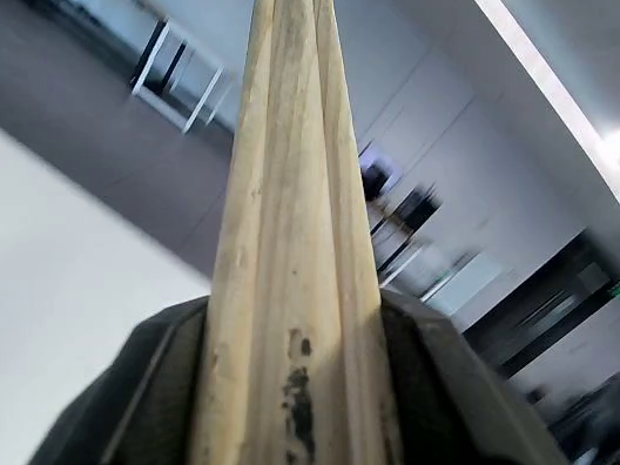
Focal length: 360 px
Prompt: How far off is the loose leg located at [287, 209] from whoever took this picture in centimetres? Answer in a sentence.
Response: Seen from the camera, the loose leg located at [287, 209] lies at a depth of 9.4 cm.

Prompt: distance camera point [338, 322]
Report lengths in centimetres. Answer in a sentence.
Response: The range from the camera to point [338, 322] is 7.5 cm.

Prompt: distance camera point [355, 296]
Report lengths in centimetres. Answer in a sentence.
Response: The z-distance from the camera to point [355, 296] is 7.9 cm.

Prompt: Okay, point [229, 455] versus point [362, 249]: which one's closer to the camera? Answer in a sentence.
Response: Depth-wise, of point [229, 455] and point [362, 249], the nearer is point [229, 455].

Prompt: What is the direct line distance between point [307, 321] and the loose leg located at [287, 209] in centimetres? Answer in a sentence.
Response: Measured point to point, point [307, 321] and the loose leg located at [287, 209] are 3.2 cm apart.

